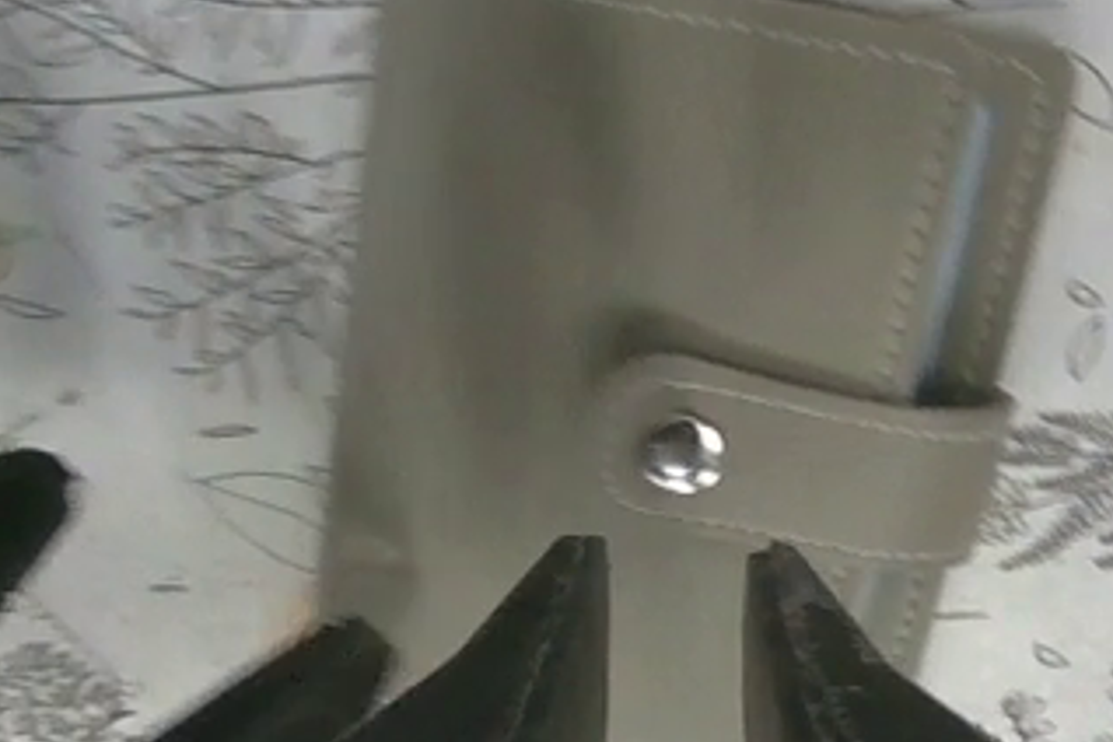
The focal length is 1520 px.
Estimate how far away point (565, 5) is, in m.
0.173
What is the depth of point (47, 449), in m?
0.220
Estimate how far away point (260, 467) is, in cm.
21.5
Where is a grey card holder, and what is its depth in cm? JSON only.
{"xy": [705, 176], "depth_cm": 17.4}
